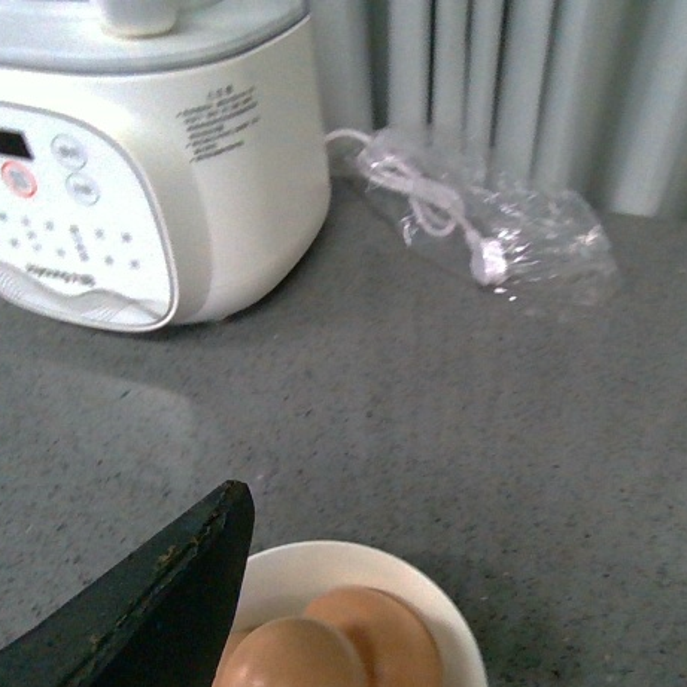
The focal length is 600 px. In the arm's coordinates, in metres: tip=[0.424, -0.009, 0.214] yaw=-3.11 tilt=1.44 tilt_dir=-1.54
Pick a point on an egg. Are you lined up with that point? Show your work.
Egg: pixel (389, 634)
Going straight down, the gripper lands: below the picture
Offset right in the picture ≈ -0.020 m
Offset up in the picture ≈ 0.043 m
Picture right, in the arm's axes = (cos(yaw), sin(yaw)) = (cos(-3.11), sin(-3.11)) = (-1.000, -0.032)
Picture up, in the arm's axes = (-sin(yaw), cos(yaw)) = (0.032, -1.000)
Move = offset right × picture right + offset up × picture up = -0.020 × (-1.000, -0.032) + 0.043 × (0.032, -1.000) = (0.021, -0.042) m
Goal = tip + move = (0.424, -0.009) + (0.021, -0.042) = (0.445, -0.051) m
Length of the move = √(0.021² + (-0.042)²) = 0.047 m
Lined up (within 0.02 m)? 0.047 ≥ 0.02, so no
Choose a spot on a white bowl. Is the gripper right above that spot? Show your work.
White bowl: pixel (289, 574)
Going straight down, the gripper lands: below the picture
Offset right in the picture ≈ -0.060 m
Offset up in the picture ≈ 0.065 m
Picture right, in the arm's axes = (cos(yaw), sin(yaw)) = (cos(-3.11), sin(-3.11)) = (-1.000, -0.032)
Picture up, in the arm's axes = (-sin(yaw), cos(yaw)) = (0.032, -1.000)
Move = offset right × picture right + offset up × picture up = -0.060 × (-1.000, -0.032) + 0.065 × (0.032, -1.000) = (0.062, -0.063) m
Goal = tip + move = (0.424, -0.009) + (0.062, -0.063) = (0.486, -0.072) m
Length of the move = √(0.062² + (-0.063)²) = 0.088 m
Lined up (within 0.02 m)? 0.088 ≥ 0.02, so no
